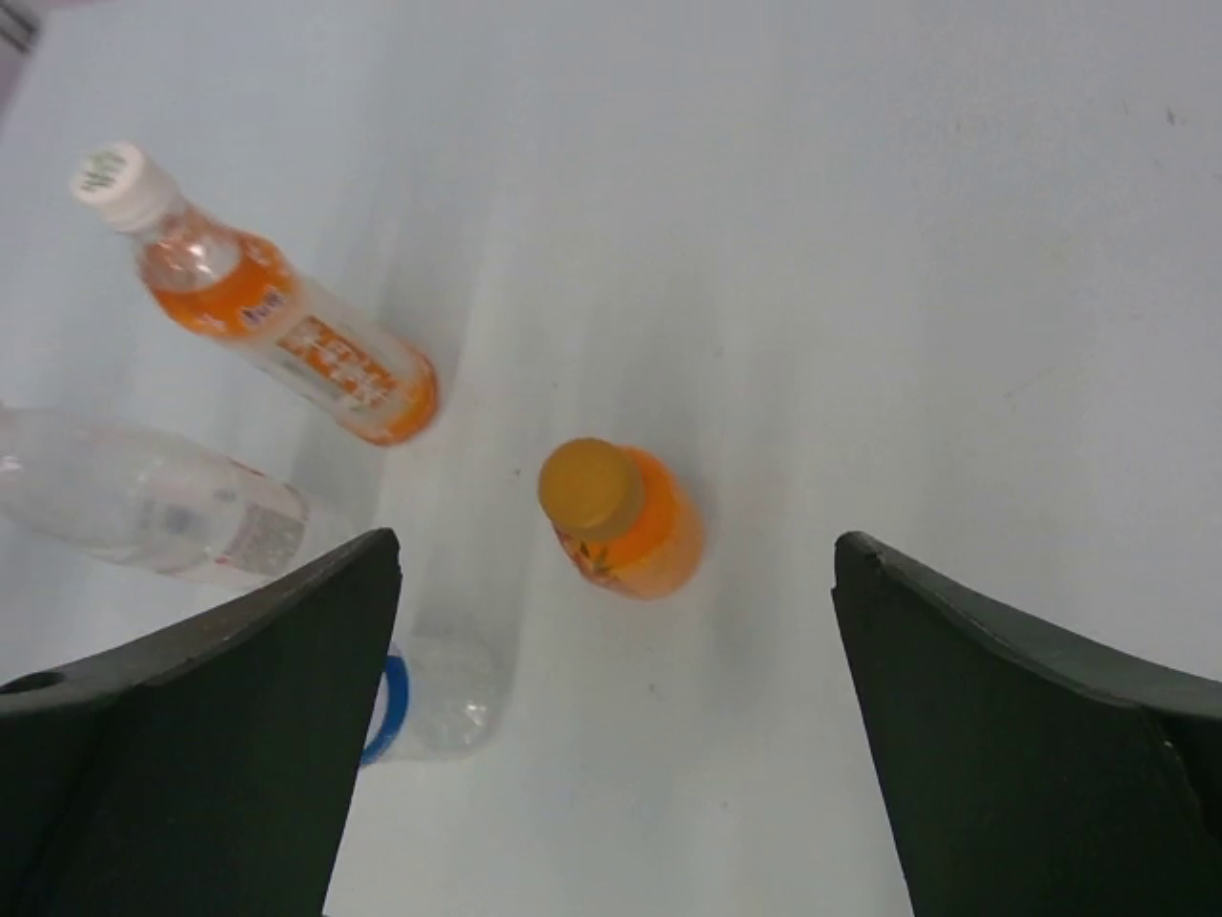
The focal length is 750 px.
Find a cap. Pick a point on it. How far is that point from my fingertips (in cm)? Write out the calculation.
Where the fingertips would meet: at (613, 548), depth ≈ 14.9 cm
Cap: at (121, 182), depth ≈ 27.1 cm
Forward = object depth − fingertip depth = 27.1 − 14.9 = 12.2 cm
Right of the fingertips ≈ -18.2 cm
Down from the fingertips ≈ -12.0 cm
Total distance = √(forward² + right² + down²) = √(12.2² + (-18.2)² + (-12.0)²) = 25.0 cm
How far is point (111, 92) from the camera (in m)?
0.658
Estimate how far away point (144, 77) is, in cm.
65.2
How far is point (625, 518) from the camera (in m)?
0.298
